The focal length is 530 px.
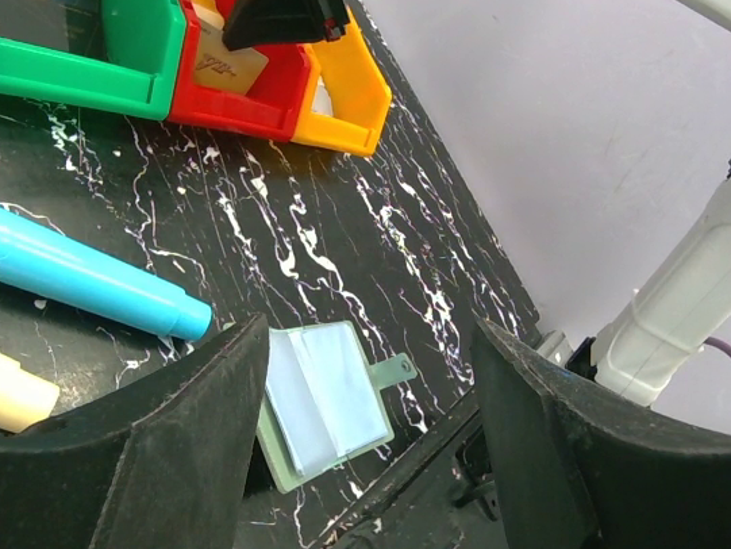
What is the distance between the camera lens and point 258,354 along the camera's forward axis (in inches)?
5.43

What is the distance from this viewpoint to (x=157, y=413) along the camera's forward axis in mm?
80

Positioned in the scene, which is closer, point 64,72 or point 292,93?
point 64,72

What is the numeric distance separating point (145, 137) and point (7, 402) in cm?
22.1

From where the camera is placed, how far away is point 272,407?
0.317 metres

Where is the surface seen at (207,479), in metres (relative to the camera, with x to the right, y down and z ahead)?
(-0.029, 0.037, 0.097)

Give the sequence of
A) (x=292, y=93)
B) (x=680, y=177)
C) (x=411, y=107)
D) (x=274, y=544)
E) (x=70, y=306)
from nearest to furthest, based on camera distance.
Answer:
(x=70, y=306)
(x=274, y=544)
(x=292, y=93)
(x=680, y=177)
(x=411, y=107)

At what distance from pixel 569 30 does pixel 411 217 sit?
0.353 m

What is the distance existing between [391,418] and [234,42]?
0.328m

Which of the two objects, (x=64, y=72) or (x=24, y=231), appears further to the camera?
(x=64, y=72)

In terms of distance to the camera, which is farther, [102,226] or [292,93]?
[292,93]

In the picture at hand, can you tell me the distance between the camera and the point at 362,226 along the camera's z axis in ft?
1.774

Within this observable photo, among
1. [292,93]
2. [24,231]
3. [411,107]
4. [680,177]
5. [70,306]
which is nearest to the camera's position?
[24,231]

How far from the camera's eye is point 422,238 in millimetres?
621

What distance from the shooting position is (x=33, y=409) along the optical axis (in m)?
0.236

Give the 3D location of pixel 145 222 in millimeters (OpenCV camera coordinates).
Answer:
(-147, -35, 353)

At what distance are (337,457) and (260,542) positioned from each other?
2.96 inches

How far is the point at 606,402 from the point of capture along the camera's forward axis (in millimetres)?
87

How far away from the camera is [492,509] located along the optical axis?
19.00 inches

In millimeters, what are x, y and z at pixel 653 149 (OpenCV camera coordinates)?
(372, -161, 669)

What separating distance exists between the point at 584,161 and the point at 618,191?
0.061 meters

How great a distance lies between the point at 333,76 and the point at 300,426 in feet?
1.279

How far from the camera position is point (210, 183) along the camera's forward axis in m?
0.413
